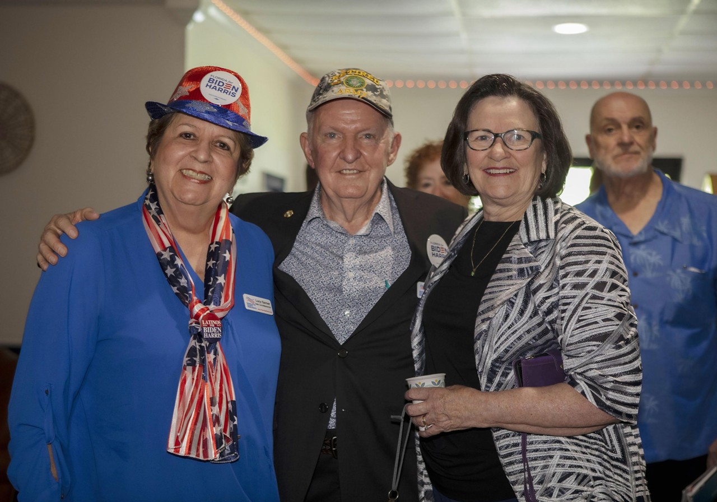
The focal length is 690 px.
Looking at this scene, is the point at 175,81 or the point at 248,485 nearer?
the point at 248,485

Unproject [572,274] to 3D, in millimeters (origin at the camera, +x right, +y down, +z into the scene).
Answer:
(570, 63, 1839)

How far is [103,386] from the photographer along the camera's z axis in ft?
6.47

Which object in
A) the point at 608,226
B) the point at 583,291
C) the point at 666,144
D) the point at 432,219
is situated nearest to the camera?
the point at 583,291

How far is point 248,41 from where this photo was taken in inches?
294

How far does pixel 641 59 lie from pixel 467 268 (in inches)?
273

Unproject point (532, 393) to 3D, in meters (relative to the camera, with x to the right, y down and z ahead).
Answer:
(0.47, 0.38, 1.84)

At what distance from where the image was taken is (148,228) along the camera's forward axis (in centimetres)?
212

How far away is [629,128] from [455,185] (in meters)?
1.39

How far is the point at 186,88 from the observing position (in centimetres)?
222

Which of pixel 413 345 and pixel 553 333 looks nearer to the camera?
pixel 553 333

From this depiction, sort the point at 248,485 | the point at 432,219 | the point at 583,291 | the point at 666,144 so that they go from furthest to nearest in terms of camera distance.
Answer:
1. the point at 666,144
2. the point at 432,219
3. the point at 248,485
4. the point at 583,291

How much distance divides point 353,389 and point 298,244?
607 mm

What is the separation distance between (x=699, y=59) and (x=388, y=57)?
144 inches

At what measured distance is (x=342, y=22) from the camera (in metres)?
6.75

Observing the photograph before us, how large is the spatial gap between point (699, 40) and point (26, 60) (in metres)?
6.74

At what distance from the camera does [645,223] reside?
3.22 meters

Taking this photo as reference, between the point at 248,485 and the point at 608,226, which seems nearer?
the point at 248,485

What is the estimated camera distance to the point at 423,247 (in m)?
2.60

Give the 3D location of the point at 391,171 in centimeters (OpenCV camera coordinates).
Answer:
(48, -117, 1019)

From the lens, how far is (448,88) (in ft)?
32.3

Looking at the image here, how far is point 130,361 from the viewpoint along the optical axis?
6.44 feet

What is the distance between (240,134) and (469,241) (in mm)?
850
